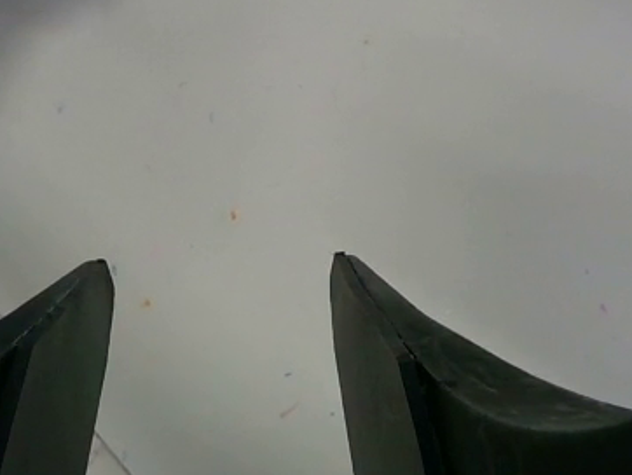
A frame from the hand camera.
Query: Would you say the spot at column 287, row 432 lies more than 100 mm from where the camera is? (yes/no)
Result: Yes
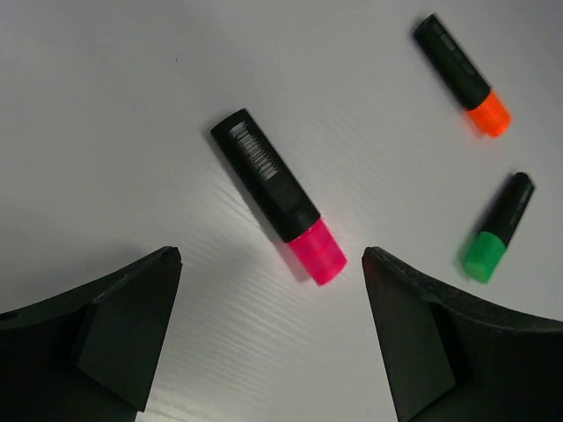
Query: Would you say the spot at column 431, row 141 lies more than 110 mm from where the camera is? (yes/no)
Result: Yes
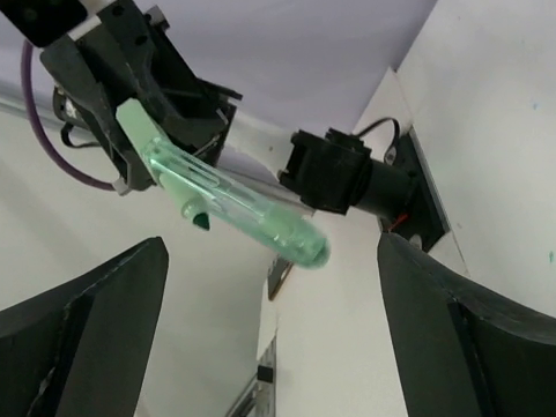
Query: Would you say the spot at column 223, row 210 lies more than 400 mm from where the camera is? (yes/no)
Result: No
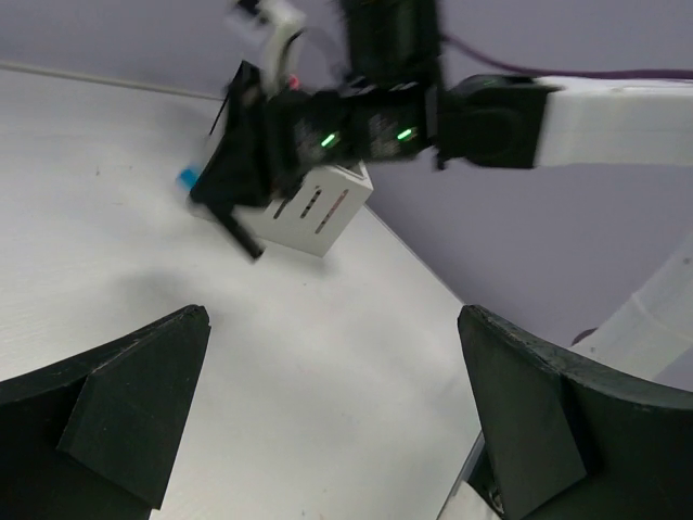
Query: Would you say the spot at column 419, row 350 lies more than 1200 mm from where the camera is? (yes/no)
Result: No
